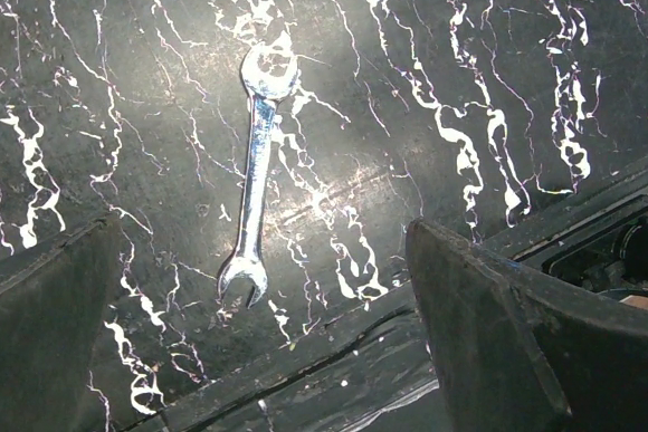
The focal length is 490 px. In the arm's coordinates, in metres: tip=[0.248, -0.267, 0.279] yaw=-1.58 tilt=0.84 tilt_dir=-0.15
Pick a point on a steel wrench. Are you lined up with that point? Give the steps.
Steel wrench: pixel (256, 186)
Spot straight below the gripper: (216, 176)
Error right in the picture ≈ 0.034 m
Error up in the picture ≈ -0.010 m
Picture right, in the arm's axes = (cos(yaw), sin(yaw)) = (cos(-1.58), sin(-1.58)) = (-0.009, -1.000)
Picture up, in the arm's axes = (-sin(yaw), cos(yaw)) = (1.000, -0.009)
Move = error right · picture right + error up · picture up = 0.034 · (-0.009, -1.000) + (-0.010) · (1.000, -0.009) = (-0.010, -0.034) m
Goal = tip + move = (0.248, -0.267) + (-0.010, -0.034) = (0.238, -0.301) m
Distance to move = √((-0.010)² + (-0.034)²) = 0.035 m
Lined up (within 0.02 m)? 0.035 ≥ 0.02, so no
